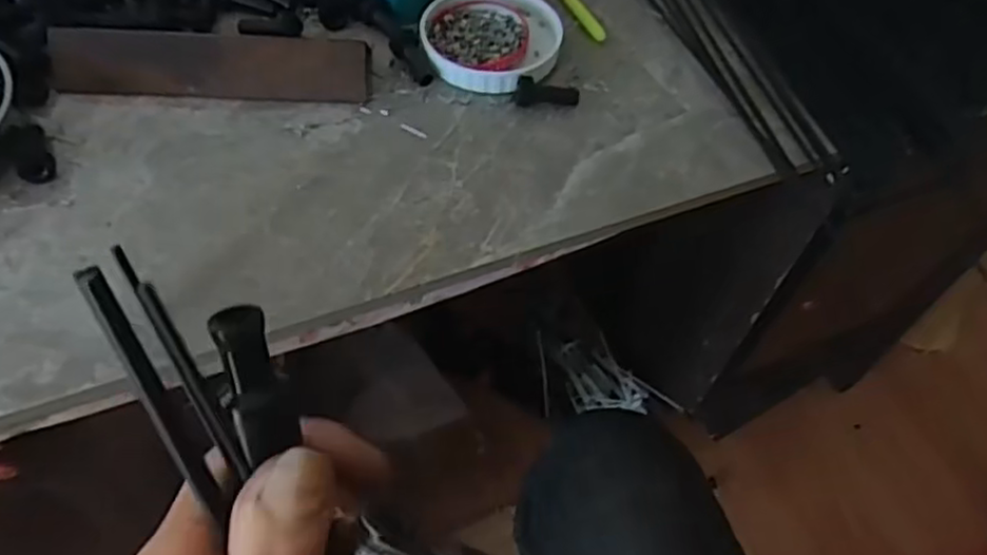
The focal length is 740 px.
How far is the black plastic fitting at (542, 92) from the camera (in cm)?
44.9
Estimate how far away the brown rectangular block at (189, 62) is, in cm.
43.8
